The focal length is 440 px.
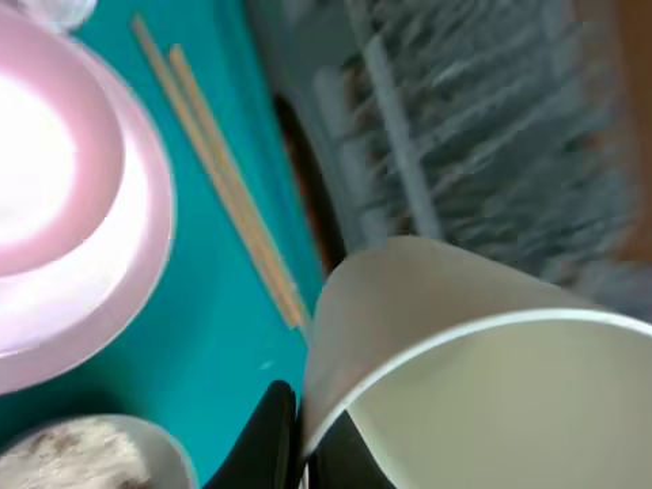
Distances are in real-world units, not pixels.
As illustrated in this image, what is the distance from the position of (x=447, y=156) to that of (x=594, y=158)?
33.5cm

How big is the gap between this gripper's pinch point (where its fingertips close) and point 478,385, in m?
0.07

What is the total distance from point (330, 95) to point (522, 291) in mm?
255

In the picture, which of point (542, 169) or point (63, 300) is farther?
point (542, 169)

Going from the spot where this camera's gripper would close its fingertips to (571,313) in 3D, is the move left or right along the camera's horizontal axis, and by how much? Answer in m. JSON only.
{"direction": "right", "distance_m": 0.046}

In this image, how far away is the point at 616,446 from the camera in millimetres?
114

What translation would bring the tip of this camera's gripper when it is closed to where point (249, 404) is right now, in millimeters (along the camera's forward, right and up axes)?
(225, -50, -83)

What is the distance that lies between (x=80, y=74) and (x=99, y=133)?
0.03m

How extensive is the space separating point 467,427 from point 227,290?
20.7cm

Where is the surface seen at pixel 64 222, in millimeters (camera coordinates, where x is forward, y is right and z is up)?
(225, -139, 12)

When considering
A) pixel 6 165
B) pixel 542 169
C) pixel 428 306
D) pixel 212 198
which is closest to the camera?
pixel 428 306

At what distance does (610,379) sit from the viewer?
11.2 centimetres

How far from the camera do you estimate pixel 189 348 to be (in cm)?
28.8

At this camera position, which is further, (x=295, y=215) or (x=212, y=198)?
(x=295, y=215)

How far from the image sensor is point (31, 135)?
22.0 centimetres

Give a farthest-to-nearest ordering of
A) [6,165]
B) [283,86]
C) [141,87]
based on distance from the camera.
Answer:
[283,86], [141,87], [6,165]

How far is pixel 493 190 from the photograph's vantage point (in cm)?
53.8

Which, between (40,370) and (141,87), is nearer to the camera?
(40,370)

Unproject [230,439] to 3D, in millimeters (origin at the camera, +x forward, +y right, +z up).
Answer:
(308, -68, -138)

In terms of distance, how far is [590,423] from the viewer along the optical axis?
0.12 m

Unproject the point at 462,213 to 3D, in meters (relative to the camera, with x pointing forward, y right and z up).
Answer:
(0.498, 0.150, 0.034)

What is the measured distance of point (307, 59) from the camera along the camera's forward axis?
303mm

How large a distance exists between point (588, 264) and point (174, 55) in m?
0.56

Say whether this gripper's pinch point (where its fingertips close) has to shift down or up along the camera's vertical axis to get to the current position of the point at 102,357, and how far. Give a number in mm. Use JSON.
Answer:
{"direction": "down", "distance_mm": 32}

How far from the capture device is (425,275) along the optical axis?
0.325ft

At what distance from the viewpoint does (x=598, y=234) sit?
63.8cm

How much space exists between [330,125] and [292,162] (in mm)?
48
